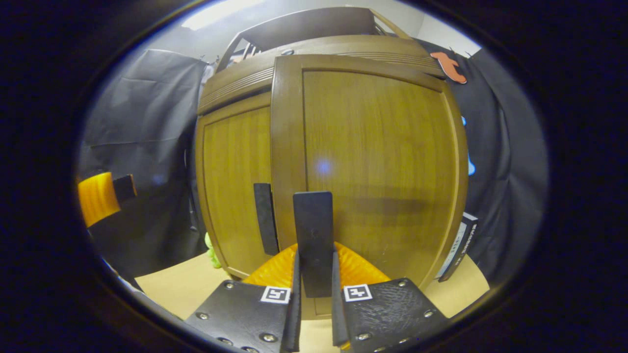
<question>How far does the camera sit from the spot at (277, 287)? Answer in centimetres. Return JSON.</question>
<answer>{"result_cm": 7.4}</answer>
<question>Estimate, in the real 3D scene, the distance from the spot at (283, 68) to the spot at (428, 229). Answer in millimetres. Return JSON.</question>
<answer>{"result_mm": 284}</answer>
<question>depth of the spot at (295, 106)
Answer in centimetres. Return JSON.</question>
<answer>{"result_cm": 14.7}</answer>
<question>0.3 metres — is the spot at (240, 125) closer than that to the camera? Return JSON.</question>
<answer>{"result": true}</answer>
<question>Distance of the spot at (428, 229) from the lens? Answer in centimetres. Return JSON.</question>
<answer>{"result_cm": 14.3}</answer>
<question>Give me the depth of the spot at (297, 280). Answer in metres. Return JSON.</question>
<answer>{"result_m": 0.083}</answer>
